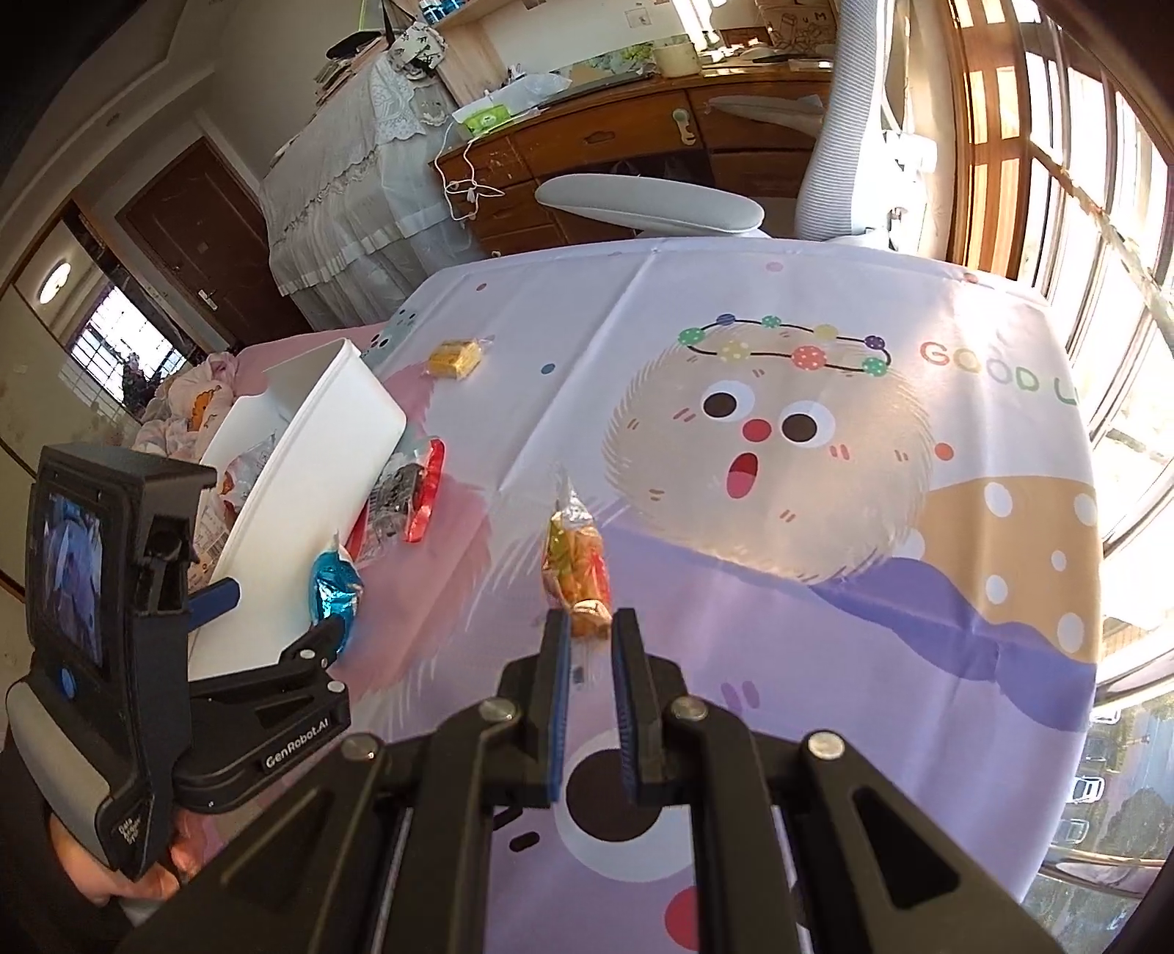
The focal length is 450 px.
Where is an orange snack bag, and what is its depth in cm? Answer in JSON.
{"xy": [577, 566], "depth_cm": 14.2}
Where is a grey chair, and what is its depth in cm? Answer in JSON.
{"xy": [654, 206], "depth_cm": 33.7}
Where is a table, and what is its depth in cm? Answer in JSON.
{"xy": [734, 588], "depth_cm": 17.8}
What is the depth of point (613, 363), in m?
0.277
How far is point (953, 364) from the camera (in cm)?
18.2
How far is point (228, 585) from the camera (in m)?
0.191
